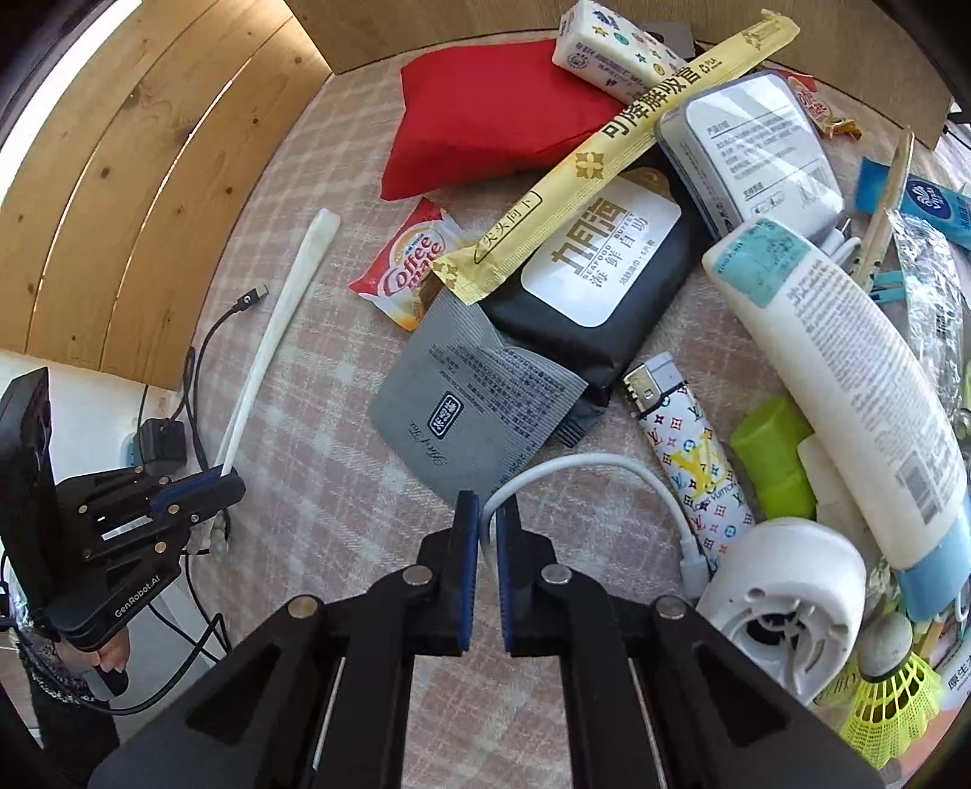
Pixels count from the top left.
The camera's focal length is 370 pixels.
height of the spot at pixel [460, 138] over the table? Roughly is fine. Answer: 3 centimeters
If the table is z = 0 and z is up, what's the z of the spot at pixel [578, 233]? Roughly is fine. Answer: 2 centimeters
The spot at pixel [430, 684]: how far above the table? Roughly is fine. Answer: 0 centimeters
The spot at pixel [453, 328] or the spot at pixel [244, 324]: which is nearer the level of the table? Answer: The spot at pixel [244, 324]
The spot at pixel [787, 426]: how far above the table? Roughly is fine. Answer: 3 centimeters
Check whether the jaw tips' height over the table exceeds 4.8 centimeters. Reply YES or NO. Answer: NO
